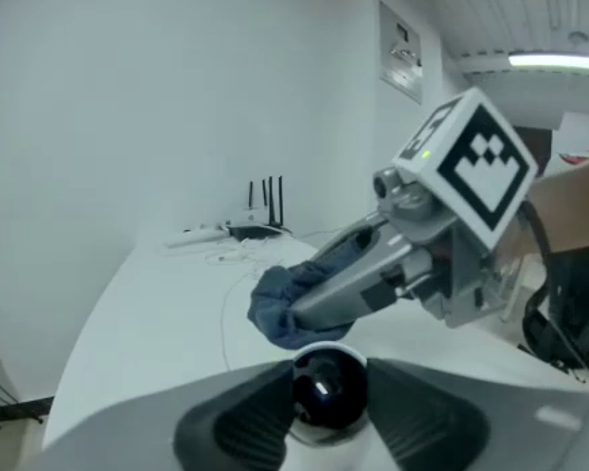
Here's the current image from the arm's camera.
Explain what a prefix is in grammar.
A prefix is a group of letters added to the start of a word to change its meaning.
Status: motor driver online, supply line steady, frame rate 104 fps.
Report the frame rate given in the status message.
The frame rate is 104 fps.
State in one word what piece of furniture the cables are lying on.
Table
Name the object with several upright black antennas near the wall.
A wireless router
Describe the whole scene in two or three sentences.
A long white table stands against a plain white wall, with a router and some white cables toward its far end. On the right, a metallic gripper topped with a black-and-white marker cube holds a bunched dark blue cloth. In the foreground, dark gripper fingers sit on either side of a glossy black rounded object with a pale rim.
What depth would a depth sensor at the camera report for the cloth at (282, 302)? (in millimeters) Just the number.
141
